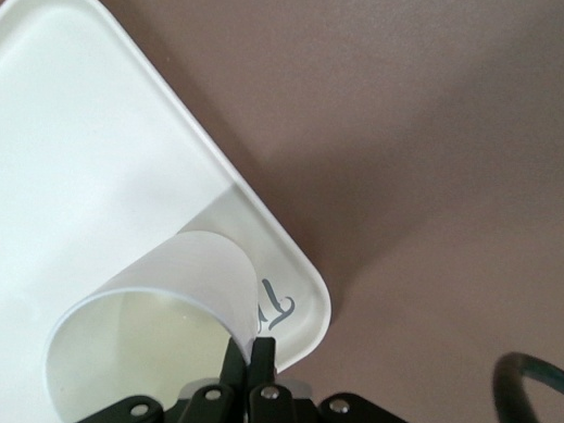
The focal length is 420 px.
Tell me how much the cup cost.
The photo can't show what the cup cost, so I can't tell.

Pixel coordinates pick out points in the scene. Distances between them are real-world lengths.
Can you measure point (x=371, y=129) to point (x=506, y=59)?
2.6 inches.

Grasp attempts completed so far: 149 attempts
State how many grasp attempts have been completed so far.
149 attempts

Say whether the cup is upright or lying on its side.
The cup is tipped over, lying on its side.

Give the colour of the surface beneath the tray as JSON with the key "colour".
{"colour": "brown"}

Point (x=167, y=338) and point (x=468, y=112): distance?
6.9 inches.

How much distance lies between point (x=159, y=276) and the tray seen at (x=50, y=161), point to point?
4.4 inches.

